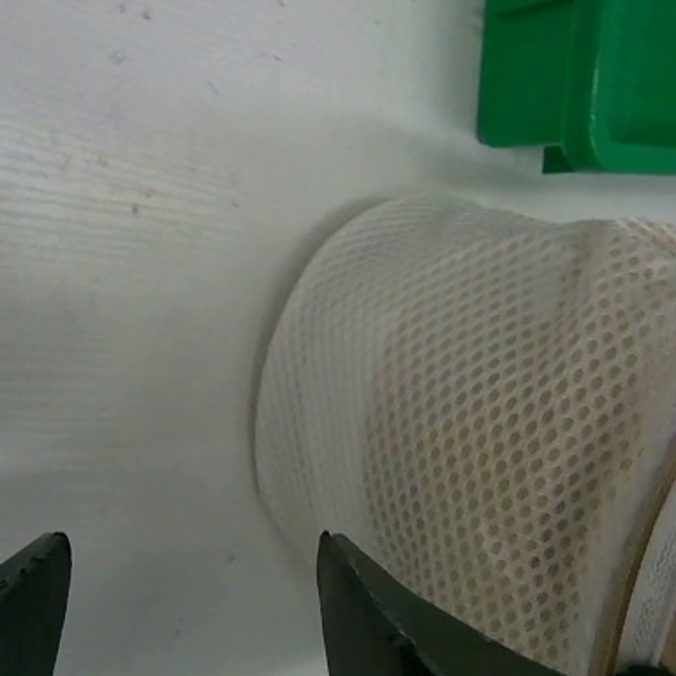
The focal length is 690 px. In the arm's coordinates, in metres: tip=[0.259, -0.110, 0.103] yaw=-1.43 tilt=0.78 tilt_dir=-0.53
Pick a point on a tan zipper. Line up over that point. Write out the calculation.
Tan zipper: pixel (609, 643)
Going straight down, the gripper lands at: (59, 432)
Offset right in the image ≈ 0.086 m
Offset up in the image ≈ -0.030 m
Image right, in the arm's axes = (cos(yaw), sin(yaw)) = (cos(-1.43), sin(-1.43)) = (0.140, -0.990)
Image up, in the arm's axes = (-sin(yaw), cos(yaw)) = (0.990, 0.140)
Move = offset right × image right + offset up × image up = 0.086 × (0.140, -0.990) + (-0.030) × (0.990, 0.140) = (-0.018, -0.089) m
Goal = tip + move = (0.259, -0.110) + (-0.018, -0.089) = (0.241, -0.199) m
Length of the move = √((-0.018)² + (-0.089)²) = 0.091 m
Lined up before moving (within 0.02 m)? 0.091 ≥ 0.02, so no
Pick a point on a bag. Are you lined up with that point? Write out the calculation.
Bag: pixel (536, 411)
Going straight down, the gripper lands at: (59, 432)
Offset right in the image ≈ 0.092 m
Offset up in the image ≈ 0.019 m
Image right, in the arm's axes = (cos(yaw), sin(yaw)) = (cos(-1.43), sin(-1.43)) = (0.140, -0.990)
Image up, in the arm's axes = (-sin(yaw), cos(yaw)) = (0.990, 0.140)
Move = offset right × image right + offset up × image up = 0.092 × (0.140, -0.990) + 0.019 × (0.990, 0.140) = (0.032, -0.088) m
Goal = tip + move = (0.259, -0.110) + (0.032, -0.088) = (0.291, -0.198) m
Length of the move = √(0.032² + (-0.088)²) = 0.094 m
Lined up (within 0.02 m)? 0.094 ≥ 0.02, so no
